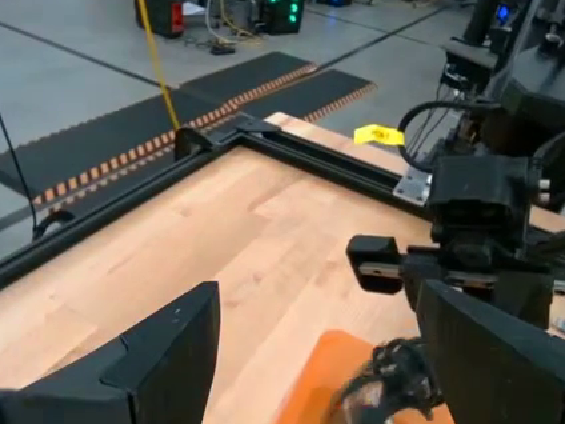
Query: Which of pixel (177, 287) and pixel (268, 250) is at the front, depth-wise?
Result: pixel (177, 287)
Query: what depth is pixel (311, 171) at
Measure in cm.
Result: ~70.2 cm
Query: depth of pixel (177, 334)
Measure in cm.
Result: ~7.3 cm
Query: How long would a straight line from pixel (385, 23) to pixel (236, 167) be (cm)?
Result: ~519.6 cm
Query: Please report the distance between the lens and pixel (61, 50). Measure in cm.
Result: ~325.2 cm
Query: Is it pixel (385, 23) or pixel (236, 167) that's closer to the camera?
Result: pixel (236, 167)
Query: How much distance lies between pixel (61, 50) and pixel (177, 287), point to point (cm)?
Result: ~343.7 cm
